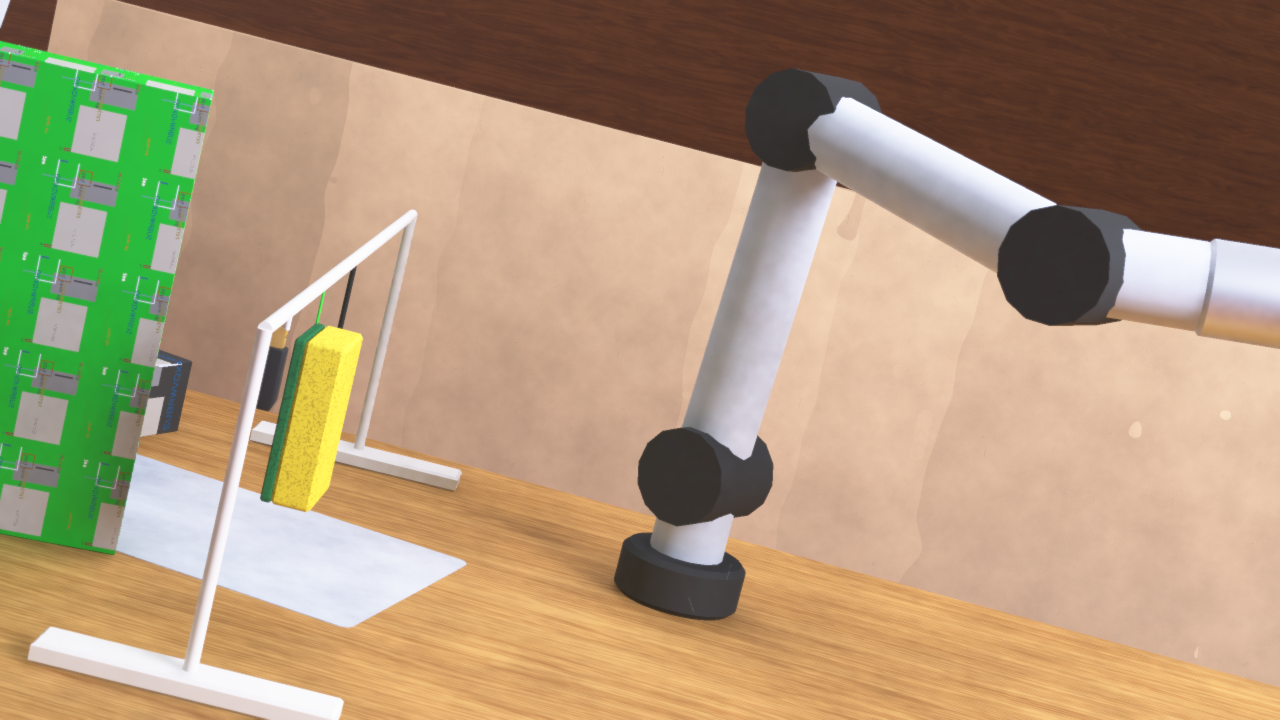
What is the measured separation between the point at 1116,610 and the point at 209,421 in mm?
812

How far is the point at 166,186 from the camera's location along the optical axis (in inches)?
51.78

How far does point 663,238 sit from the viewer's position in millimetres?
1990

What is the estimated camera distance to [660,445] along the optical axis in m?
1.53

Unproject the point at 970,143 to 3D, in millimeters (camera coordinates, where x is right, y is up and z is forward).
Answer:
(808, 529, 5501)

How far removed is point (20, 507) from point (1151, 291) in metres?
0.67

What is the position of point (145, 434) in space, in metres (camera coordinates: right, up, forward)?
(-0.361, -0.054, 1.642)

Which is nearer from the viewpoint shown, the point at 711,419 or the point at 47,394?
the point at 47,394

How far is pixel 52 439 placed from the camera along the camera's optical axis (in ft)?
4.38

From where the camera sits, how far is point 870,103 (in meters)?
1.51

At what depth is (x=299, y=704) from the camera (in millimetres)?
1157

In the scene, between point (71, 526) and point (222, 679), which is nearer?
point (222, 679)

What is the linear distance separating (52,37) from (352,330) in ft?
1.24

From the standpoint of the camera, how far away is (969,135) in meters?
5.49

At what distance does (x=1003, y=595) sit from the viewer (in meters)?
2.00

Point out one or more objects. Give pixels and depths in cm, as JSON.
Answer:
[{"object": "plug", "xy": [273, 370], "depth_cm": 120.7}]

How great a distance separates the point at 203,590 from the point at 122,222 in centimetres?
26.7

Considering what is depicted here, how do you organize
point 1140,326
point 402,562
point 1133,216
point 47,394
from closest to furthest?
point 47,394, point 402,562, point 1140,326, point 1133,216
